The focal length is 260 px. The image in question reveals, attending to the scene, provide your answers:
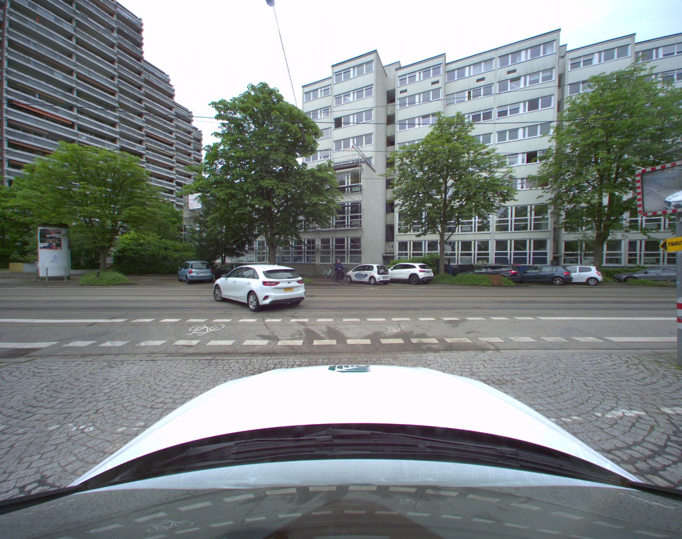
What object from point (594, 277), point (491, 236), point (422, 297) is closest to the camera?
point (422, 297)

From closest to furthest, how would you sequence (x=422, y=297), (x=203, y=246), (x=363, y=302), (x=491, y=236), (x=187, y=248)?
(x=363, y=302), (x=422, y=297), (x=203, y=246), (x=187, y=248), (x=491, y=236)

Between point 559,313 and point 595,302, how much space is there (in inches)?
159

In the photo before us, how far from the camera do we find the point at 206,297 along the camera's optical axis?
11004 mm

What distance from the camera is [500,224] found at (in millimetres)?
32869

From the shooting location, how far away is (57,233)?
18835 millimetres

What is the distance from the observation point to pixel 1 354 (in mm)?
4757

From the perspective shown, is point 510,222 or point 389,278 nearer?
point 389,278

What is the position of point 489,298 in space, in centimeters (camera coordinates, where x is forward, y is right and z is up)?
(1094, 616, -131)

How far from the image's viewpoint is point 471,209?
17.5m

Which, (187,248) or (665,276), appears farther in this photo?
(187,248)

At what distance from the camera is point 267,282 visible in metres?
7.75

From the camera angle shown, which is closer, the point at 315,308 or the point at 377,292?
the point at 315,308

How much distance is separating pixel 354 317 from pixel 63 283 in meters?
22.4

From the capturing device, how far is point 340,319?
7.17m

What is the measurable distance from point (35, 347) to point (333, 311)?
6521 millimetres

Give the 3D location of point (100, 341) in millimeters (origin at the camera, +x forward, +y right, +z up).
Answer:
(5348, -5135, -1525)

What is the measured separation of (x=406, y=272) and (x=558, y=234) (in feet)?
80.4

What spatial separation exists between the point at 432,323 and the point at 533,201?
29021 millimetres

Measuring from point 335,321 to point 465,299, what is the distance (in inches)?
260

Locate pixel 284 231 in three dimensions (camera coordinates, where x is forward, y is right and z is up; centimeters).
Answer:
(2024, -489, 282)

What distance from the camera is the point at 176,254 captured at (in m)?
26.3

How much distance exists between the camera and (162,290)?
14.1m
